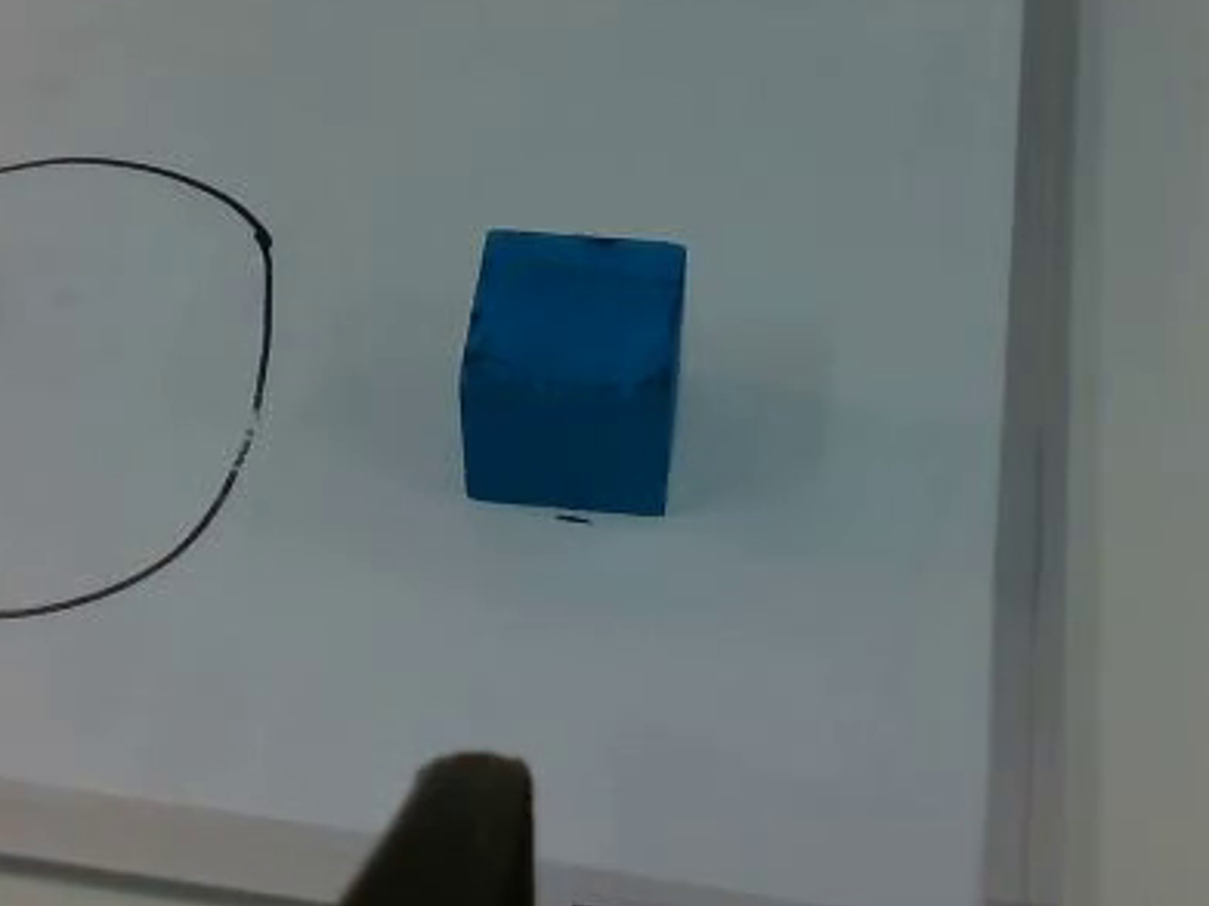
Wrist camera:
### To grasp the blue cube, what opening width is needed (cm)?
5.1 centimeters or so.

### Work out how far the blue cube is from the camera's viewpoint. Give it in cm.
43.2 centimeters.

